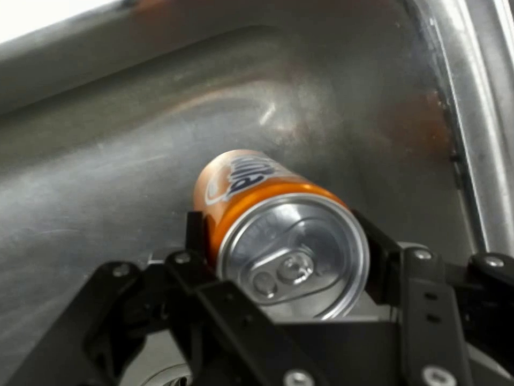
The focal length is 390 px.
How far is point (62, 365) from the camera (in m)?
0.081
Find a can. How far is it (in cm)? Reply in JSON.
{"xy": [286, 239], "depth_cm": 14.3}
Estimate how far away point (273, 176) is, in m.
0.153
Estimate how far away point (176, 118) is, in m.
0.250
